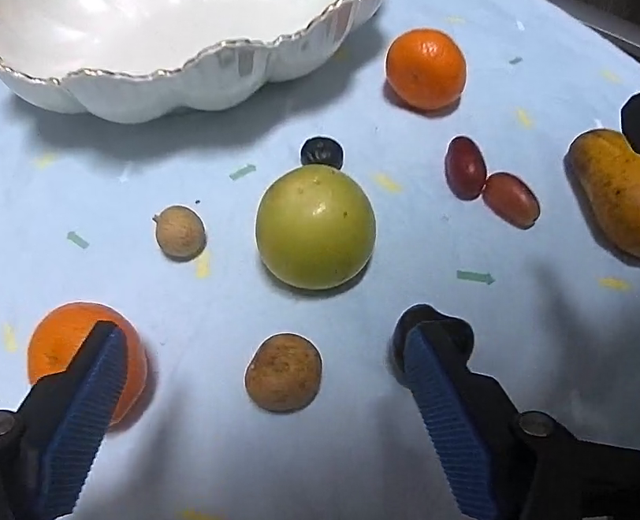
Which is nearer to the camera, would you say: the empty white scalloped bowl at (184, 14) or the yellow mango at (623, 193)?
The yellow mango.
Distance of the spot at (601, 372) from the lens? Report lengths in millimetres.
169 mm.
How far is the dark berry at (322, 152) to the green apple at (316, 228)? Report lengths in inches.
3 in.
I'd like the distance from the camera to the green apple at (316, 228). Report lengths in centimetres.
17 cm.
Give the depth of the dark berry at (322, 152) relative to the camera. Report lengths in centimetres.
23 cm.
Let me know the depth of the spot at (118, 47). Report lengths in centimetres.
30 cm.
